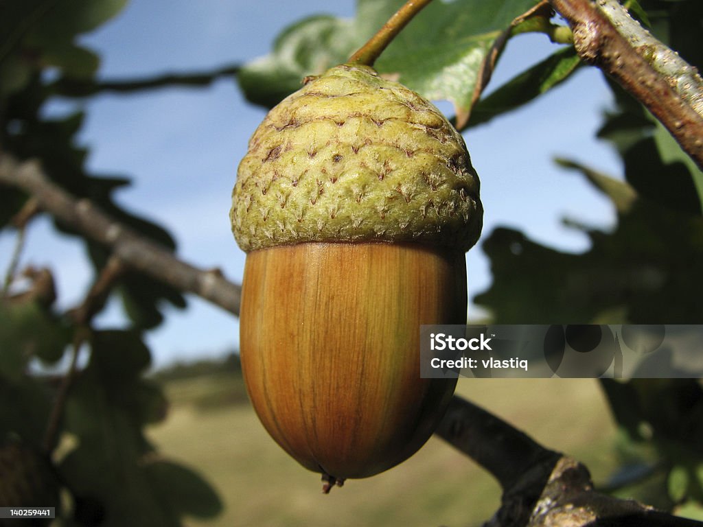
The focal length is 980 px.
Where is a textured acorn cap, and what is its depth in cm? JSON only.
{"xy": [356, 168], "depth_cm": 7.8}
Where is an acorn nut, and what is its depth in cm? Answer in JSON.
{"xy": [349, 268], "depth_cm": 7.8}
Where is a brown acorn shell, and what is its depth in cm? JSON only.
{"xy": [348, 348], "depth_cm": 7.6}
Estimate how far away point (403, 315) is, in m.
0.077
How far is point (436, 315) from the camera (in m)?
0.078
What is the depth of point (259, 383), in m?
0.080
